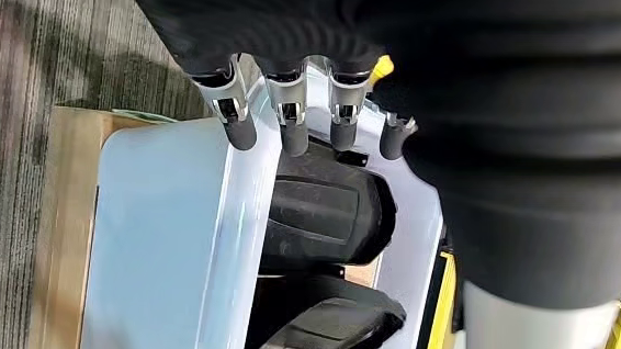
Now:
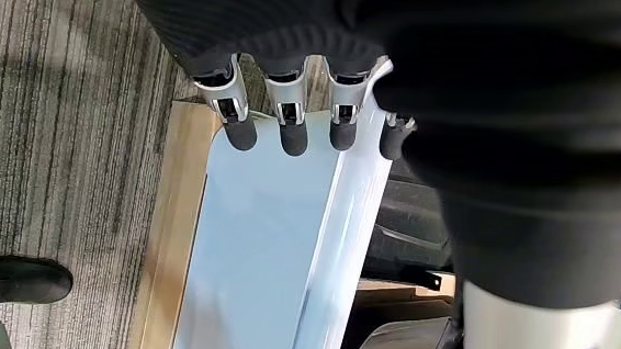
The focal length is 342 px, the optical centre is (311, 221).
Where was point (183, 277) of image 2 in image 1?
[81, 301]
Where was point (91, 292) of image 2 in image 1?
out of view
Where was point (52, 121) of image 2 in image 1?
out of view
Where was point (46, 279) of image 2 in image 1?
out of view
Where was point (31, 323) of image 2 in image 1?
out of view
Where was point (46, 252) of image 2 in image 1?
out of view
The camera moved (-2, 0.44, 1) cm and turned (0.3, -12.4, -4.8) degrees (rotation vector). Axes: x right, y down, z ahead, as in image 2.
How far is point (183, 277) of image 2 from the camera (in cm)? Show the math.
Same point in image 1: (81, 301)
Lens distortion: small
Corrected for the turn = (81, 301) rotated by (-0.3, 12.4, 4.8) degrees = (171, 279)
Shift in x = 171 − 183 = -12 px
Pixels from centre = 171 − 311 = -140 px
Depth = (focal length × move right − pixels from centre × move ahead) ÷ shift = (342 × (-2) − (-140) × 1) ÷ (-12) = (-684 − (-140)) ÷ (-12) = -544 ÷ (-12) = 45.3 cm
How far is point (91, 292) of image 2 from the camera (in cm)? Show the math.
Same point in image 1: out of view, so can't triangulate
Estimated depth ≈ 57.0 cm
